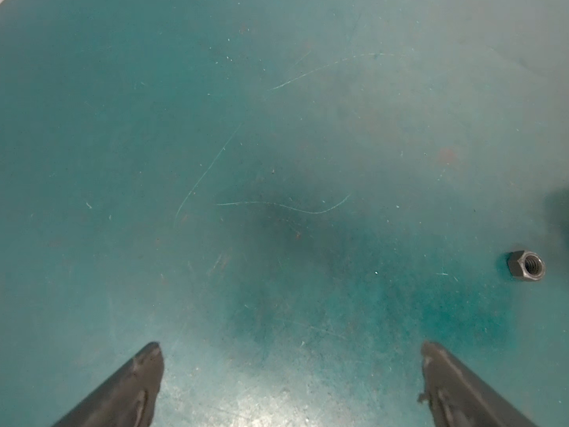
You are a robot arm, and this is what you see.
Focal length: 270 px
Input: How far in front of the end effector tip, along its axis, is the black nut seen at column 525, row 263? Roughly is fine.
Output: Counting only the direction the gripper points, the black nut seen at column 525, row 263 is ahead of the jaw tips by 0.11 m.
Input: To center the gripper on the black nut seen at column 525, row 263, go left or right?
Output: Aligning the TCP with the black nut seen at column 525, row 263 requires a shift to the right.
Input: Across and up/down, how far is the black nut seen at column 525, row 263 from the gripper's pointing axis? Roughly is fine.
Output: To line the gripper up with the black nut seen at column 525, row 263 in its own frame, it should move 0.19 m right and 0.04 m down.
